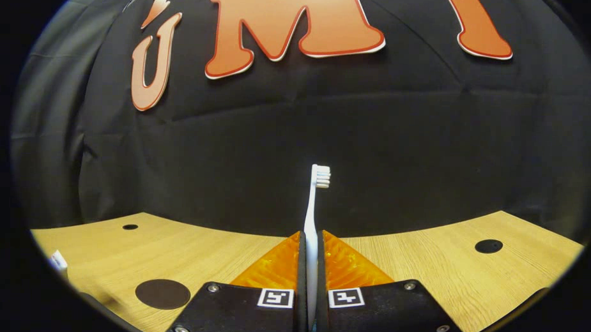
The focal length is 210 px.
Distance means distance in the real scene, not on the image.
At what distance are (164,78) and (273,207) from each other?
43.6cm

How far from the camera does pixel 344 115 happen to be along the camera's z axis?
0.305m

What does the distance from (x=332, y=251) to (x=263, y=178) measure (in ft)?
0.892

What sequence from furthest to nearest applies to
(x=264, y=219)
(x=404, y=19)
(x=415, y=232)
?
(x=264, y=219) > (x=415, y=232) > (x=404, y=19)

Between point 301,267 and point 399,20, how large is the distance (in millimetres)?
402

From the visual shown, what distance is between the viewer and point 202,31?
0.333 m

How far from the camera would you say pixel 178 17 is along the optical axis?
342 millimetres

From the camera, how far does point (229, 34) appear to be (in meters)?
0.317

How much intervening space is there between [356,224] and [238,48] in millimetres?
432

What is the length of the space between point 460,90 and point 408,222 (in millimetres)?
278

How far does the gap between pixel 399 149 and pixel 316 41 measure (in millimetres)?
244

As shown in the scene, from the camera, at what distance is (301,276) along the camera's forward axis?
0.088m

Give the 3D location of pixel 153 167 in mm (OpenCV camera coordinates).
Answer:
(-393, 16, 469)

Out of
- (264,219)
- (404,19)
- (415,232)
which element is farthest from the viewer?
(264,219)

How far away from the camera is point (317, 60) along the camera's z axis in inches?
11.47

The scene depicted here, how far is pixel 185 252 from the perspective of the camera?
323mm

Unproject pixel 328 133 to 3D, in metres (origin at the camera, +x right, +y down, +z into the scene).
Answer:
(0.052, -0.058, 0.320)

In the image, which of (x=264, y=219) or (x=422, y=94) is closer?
(x=422, y=94)

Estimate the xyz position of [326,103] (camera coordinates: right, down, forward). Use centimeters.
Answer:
(4.9, -11.2, 30.7)

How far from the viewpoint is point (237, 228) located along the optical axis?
423mm

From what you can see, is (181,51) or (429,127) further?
(181,51)

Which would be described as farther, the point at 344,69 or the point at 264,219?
the point at 264,219

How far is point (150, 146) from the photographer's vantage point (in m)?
0.454
